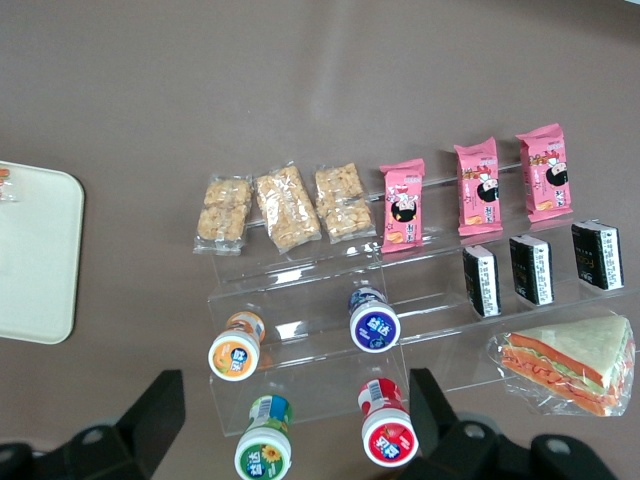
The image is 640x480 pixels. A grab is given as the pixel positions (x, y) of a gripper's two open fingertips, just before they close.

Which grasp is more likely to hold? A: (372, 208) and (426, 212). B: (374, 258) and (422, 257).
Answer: A

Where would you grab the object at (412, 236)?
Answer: [[374, 214], [423, 213]]

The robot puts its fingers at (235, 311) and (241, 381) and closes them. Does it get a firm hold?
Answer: No

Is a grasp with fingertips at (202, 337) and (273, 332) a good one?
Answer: Yes

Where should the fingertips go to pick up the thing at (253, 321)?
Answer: [[209, 333], [267, 360]]

